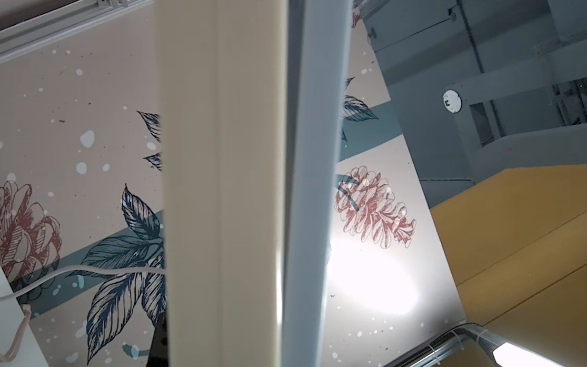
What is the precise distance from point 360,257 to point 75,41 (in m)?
0.82

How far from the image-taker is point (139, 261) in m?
0.76

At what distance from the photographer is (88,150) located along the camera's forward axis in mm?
712

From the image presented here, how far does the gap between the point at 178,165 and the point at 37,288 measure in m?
0.85

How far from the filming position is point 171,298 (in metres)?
0.06

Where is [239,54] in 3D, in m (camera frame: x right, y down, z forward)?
(-0.009, -0.019, 0.056)

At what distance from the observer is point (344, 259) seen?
3.032 feet

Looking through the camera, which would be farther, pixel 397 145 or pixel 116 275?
pixel 397 145

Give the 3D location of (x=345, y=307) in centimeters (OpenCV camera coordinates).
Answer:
(12.2, 29.3, 92.9)

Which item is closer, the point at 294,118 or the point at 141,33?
the point at 294,118

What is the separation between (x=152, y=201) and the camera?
2.498 feet

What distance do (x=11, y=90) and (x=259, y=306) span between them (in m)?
0.86

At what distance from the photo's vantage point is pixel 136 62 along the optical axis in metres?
0.74

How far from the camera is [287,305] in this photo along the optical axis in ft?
0.23

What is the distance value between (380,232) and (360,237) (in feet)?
0.19

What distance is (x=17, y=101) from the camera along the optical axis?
0.66m

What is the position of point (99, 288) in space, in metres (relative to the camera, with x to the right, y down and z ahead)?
(-0.434, 0.221, 0.726)

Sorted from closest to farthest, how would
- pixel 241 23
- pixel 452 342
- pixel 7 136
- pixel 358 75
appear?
pixel 241 23 < pixel 7 136 < pixel 358 75 < pixel 452 342

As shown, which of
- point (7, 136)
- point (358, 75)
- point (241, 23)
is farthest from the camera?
point (358, 75)

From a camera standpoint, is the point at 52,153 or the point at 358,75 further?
the point at 358,75

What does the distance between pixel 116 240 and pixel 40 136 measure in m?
0.26

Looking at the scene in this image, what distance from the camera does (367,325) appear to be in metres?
0.95

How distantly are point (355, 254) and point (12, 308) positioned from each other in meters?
0.76
